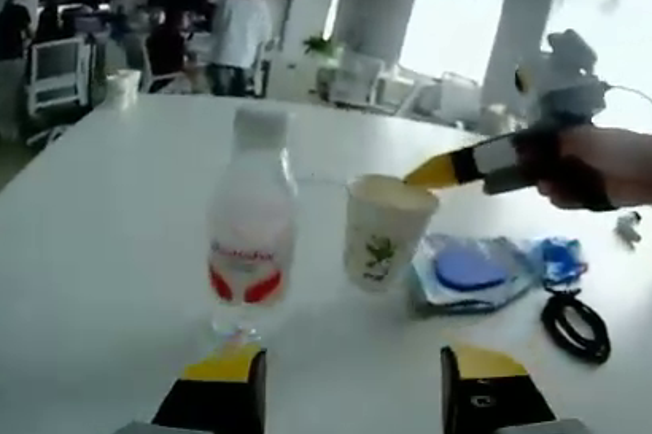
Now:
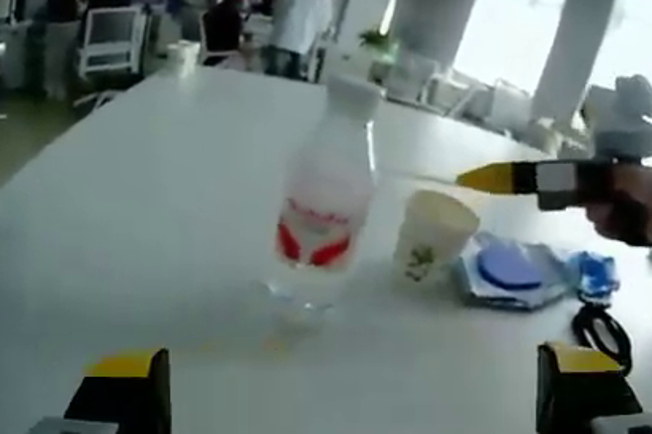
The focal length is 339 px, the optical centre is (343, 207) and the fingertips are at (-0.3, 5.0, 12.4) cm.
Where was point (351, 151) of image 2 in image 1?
[268, 183]
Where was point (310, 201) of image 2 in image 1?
[232, 241]
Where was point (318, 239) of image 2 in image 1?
[247, 277]
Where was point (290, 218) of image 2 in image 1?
[216, 259]
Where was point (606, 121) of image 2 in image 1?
[545, 82]
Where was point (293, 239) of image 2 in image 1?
[223, 280]
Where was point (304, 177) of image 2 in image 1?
[223, 217]
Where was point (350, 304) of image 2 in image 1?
[302, 330]
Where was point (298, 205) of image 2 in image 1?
[221, 247]
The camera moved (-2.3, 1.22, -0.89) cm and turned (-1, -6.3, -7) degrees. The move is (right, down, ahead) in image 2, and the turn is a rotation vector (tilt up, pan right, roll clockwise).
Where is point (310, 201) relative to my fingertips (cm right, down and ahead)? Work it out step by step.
Match in image 1: (232, 241)
Lens distortion: too large to triangulate
Depth by eye ≈ 19.0 cm
Right of the camera = (x - centre x) × depth / focal length = (310 - 343) × 19.0 / 339 = -1.8 cm
Down from the camera = (y - centre y) × depth / focal length = (201 - 207) × 19.0 / 339 = -0.3 cm
Offset = (right, down, depth) - fingertips = (-1.8, -0.3, 19.0) - (-0.3, 5.0, 12.4) = (-1.5, -5.3, 6.6) cm
Would the fingertips close on that exact spot? no
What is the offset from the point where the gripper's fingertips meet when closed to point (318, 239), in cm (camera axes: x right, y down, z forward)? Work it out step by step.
Match in image 1: (247, 277)
Lens distortion: too large to triangulate
Depth by eye ≈ 20.0 cm
Right of the camera = (x - centre x) × depth / focal length = (318 - 343) × 20.0 / 339 = -1.5 cm
Down from the camera = (y - centre y) × depth / focal length = (239 - 207) × 20.0 / 339 = 1.9 cm
Offset = (right, down, depth) - fingertips = (-1.5, 1.9, 20.0) - (-0.3, 5.0, 12.4) = (-1.2, -3.1, 7.6) cm
Would the fingertips close on that exact spot? no
